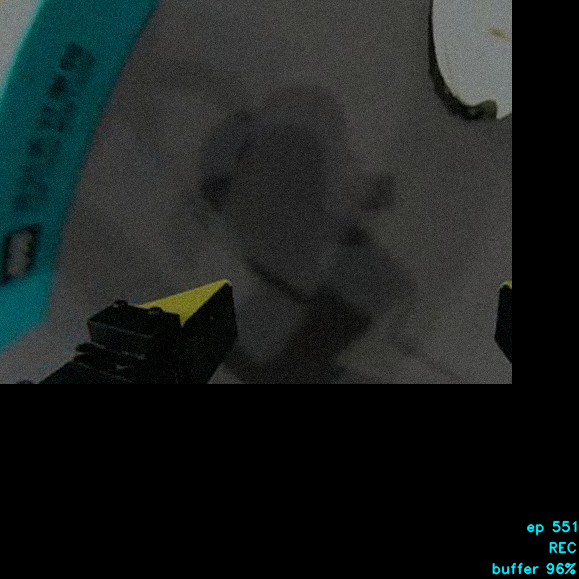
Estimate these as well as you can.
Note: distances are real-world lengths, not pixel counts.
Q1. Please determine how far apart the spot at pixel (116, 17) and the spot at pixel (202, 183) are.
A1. Approx. 16.0 cm.

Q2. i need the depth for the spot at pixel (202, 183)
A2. Approx. 32.2 cm.

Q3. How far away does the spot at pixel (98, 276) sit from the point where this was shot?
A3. Approx. 34.3 cm.

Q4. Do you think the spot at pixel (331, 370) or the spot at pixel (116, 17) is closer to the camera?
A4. The spot at pixel (116, 17).

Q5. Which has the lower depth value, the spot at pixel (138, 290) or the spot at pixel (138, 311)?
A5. The spot at pixel (138, 311).

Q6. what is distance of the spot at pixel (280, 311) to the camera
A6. Approx. 32.9 cm.

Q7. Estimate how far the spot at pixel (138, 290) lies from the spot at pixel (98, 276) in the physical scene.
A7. Approx. 4.6 cm.

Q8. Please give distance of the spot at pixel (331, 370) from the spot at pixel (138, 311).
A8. Approx. 29.9 cm.

